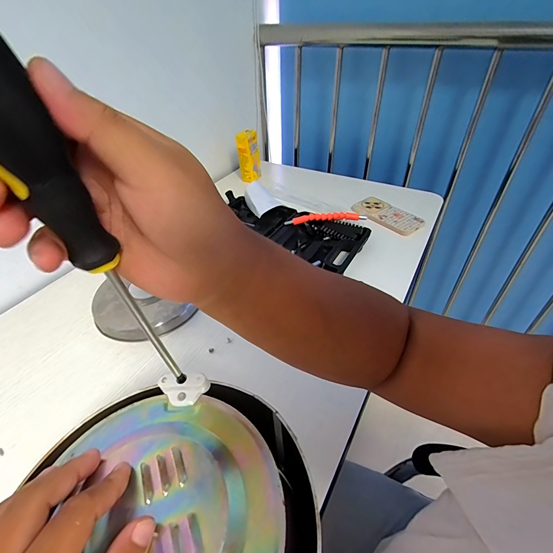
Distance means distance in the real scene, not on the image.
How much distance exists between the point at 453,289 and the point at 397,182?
0.471 m

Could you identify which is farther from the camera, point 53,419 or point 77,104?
point 53,419

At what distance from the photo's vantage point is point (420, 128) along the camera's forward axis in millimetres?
1043

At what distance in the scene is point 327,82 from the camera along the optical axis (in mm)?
941

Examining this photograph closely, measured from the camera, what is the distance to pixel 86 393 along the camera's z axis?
0.430m

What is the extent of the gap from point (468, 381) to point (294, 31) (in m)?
1.119

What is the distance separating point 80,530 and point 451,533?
0.771 ft

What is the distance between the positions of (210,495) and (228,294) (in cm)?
12.1

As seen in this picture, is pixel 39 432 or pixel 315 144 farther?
pixel 315 144

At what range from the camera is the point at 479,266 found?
116.1 cm

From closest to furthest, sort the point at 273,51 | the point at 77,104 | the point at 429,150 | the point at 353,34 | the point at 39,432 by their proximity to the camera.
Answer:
the point at 77,104
the point at 39,432
the point at 353,34
the point at 273,51
the point at 429,150

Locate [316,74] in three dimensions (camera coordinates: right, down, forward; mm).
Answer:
(121, -608, 946)

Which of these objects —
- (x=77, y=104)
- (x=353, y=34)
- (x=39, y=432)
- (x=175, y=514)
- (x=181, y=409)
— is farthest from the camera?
(x=353, y=34)

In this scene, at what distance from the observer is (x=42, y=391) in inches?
17.04

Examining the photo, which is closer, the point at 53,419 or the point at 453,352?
the point at 453,352

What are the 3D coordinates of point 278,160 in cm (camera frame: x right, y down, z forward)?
(0.8, -44.3, 120.5)

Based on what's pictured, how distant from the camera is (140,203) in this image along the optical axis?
129 mm

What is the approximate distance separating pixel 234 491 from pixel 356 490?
376mm

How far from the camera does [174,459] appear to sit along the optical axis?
0.202 m

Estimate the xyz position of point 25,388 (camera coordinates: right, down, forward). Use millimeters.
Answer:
(-349, 156, 437)

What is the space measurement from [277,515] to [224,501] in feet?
0.103

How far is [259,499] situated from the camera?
186 mm

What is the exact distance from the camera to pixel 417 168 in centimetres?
121.3
